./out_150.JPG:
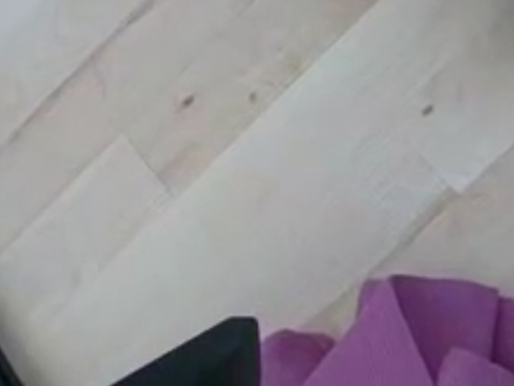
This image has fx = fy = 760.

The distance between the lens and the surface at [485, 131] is 308 mm.
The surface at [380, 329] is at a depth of 247 mm.
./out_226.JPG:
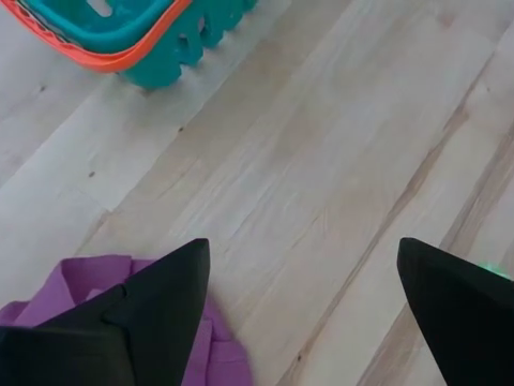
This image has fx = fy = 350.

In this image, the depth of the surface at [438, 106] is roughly 305 mm.
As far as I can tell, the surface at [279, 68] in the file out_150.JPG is 358 mm from the camera.
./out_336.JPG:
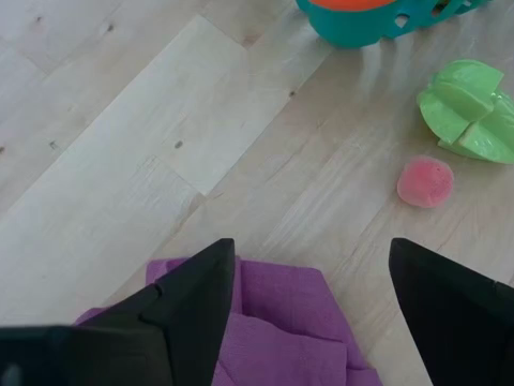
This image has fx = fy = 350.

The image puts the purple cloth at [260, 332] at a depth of 162 mm.
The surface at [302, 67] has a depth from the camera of 243 mm.
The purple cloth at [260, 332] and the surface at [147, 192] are 121 mm apart.
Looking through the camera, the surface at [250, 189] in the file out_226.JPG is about 293 mm away.
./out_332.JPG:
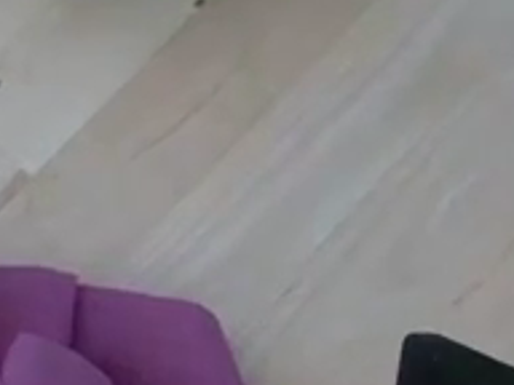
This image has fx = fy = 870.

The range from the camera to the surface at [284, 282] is 307 mm.
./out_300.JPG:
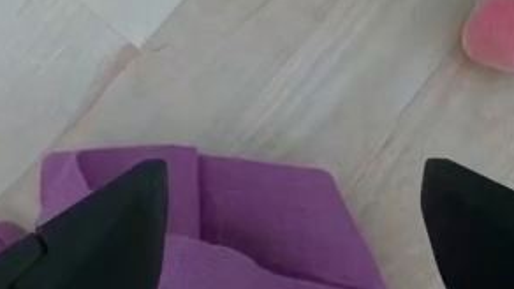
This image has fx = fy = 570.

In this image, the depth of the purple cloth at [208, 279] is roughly 156 mm.
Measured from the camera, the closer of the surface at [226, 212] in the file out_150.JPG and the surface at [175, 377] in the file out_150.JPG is the surface at [175, 377] in the file out_150.JPG.
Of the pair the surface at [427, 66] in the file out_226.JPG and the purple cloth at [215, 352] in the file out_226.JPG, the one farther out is the surface at [427, 66] in the file out_226.JPG.
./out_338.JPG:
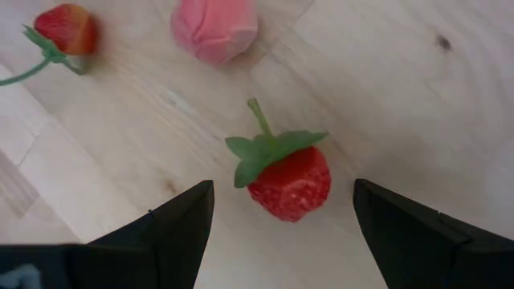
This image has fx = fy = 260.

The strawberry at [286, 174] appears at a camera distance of 96 mm.
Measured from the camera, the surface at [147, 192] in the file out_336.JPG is 232 mm away.
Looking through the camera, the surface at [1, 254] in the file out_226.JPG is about 290 mm away.
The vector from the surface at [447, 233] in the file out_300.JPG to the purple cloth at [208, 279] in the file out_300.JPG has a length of 77 mm.
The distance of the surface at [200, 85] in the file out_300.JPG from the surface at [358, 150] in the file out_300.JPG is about 66 mm.
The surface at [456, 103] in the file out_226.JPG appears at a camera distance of 305 mm.
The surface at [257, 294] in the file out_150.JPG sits 337 mm from the camera.
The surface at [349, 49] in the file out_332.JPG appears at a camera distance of 328 mm.
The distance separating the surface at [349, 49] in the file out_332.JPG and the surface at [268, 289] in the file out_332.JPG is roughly 93 mm.
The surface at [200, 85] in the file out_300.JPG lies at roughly 219 mm from the camera.
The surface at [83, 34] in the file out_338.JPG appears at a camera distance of 116 mm.
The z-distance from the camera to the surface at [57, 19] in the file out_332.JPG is 332 mm.
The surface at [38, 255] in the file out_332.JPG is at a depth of 309 mm.
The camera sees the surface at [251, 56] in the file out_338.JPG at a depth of 111 mm.
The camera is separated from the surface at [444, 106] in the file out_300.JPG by 221 mm.
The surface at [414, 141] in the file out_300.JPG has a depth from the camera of 221 mm.
